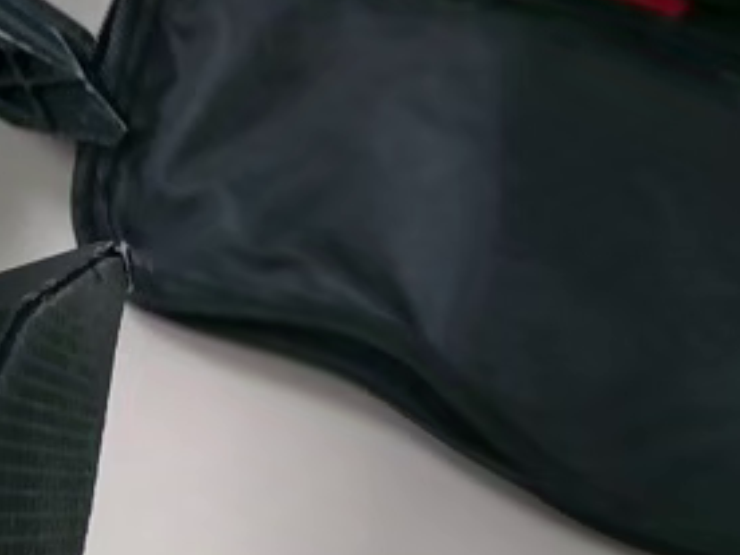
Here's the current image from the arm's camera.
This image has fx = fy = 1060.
Operator: For this image, is the spot at pixel [73, 71] less than 20 cm away from the camera?
Robot: No.
Operator: For this image, is the spot at pixel [374, 1] less than 21 cm away from the camera?
Robot: No.
Operator: For this image, is the spot at pixel [491, 296] less than 10 cm away from the camera?
Robot: No.
Operator: For this image, is the spot at pixel [4, 390] less than 20 cm away from the camera?
Robot: Yes.
Operator: For this image, is the spot at pixel [392, 239] less than 10 cm away from the camera?
Robot: No.
Operator: For this image, is the spot at pixel [679, 336] less than 50 cm away from the camera?
Robot: Yes.
Operator: Say how far the spot at pixel [4, 390] is from the spot at pixel [679, 336]. [centimeters]
Robot: Roughly 22.3 cm.
Operator: the camera and the spot at pixel [500, 545] more than 10 cm apart?
Robot: Yes.
